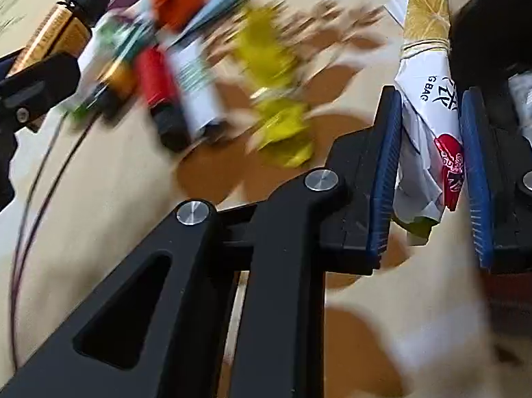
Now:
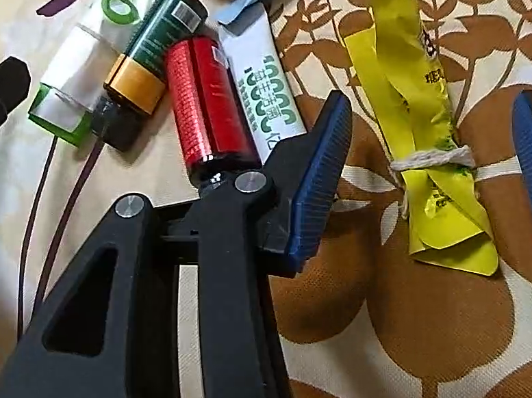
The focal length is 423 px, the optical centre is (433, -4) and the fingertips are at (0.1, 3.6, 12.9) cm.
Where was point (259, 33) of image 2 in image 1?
[193, 49]
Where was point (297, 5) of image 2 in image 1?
[218, 32]
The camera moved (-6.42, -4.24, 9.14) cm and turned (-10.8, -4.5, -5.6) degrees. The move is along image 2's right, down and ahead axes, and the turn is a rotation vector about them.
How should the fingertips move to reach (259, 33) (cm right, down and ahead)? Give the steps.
Same point in image 1: (193, 49)
Lens distortion: noticeable, but triangulation still works here
Corrected for the turn = (193, 49) rotated by (10.8, 4.5, 5.6) degrees = (235, -53)
Parallax in y = -53 - 33 = -86 px
Pixels from centre = -53 - (-4) = -49 px
Depth = (focal length · move down - pixels from centre · move ahead) / parallax = (423 · (-4.24) - (-49) · 9.14) / (-86) = (-1793.52 - (-447.86)) / (-86) = -1345.66 / (-86) = 15.6 cm
Right of the camera ≈ -6.8 cm
Down from the camera ≈ 1.4 cm
From the fingertips = (right, down, depth) - fingertips = (-6.8, 1.4, 15.6) - (0.1, 3.6, 12.9) = (-6.9, -2.2, 2.7) cm
Is that point where the fingertips would close? no
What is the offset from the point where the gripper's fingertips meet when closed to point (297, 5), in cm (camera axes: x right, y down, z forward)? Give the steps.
Same point in image 1: (218, 32)
Lens distortion: noticeable, but triangulation still works here
Corrected for the turn = (218, 32) rotated by (10.8, 4.5, 5.6) degrees = (259, -67)
Parallax in y = -67 - 5 = -72 px
Pixels from centre = -67 - (-4) = -63 px
Depth = (focal length · move down - pixels from centre · move ahead) / parallax = (423 · (-4.24) - (-63) · 9.14) / (-72) = (-1793.52 - (-575.82)) / (-72) = -1217.7 / (-72) = 16.9 cm
Right of the camera ≈ -5.6 cm
Down from the camera ≈ 0.4 cm
From the fingertips = (right, down, depth) - fingertips = (-5.6, 0.4, 16.9) - (0.1, 3.6, 12.9) = (-5.7, -3.2, 4.0) cm
Is that point where the fingertips would close? no
